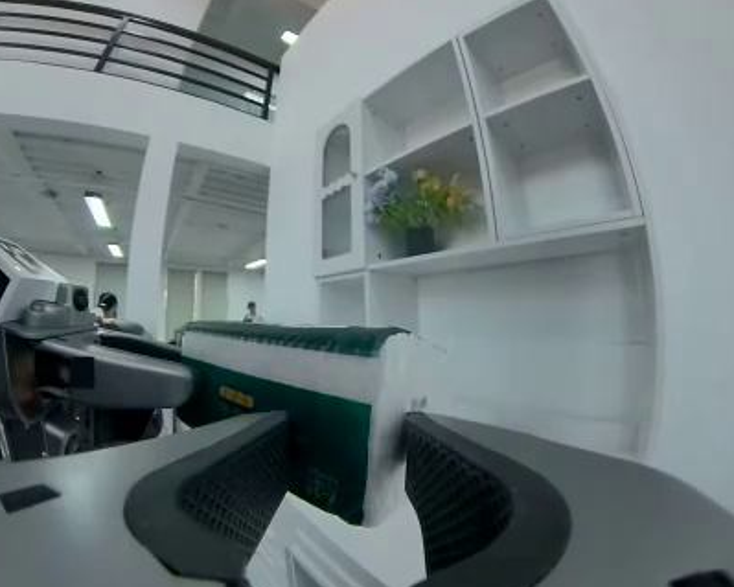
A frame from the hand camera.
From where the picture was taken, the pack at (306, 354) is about 11 centimetres away.
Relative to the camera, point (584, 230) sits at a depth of 45 centimetres.
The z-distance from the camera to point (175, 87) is 190 centimetres.
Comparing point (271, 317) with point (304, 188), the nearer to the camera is point (304, 188).
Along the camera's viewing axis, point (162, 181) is 164 centimetres out.
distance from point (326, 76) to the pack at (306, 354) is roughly 225 centimetres
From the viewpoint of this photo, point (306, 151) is 179 centimetres away.
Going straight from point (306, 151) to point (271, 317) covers 126 centimetres.
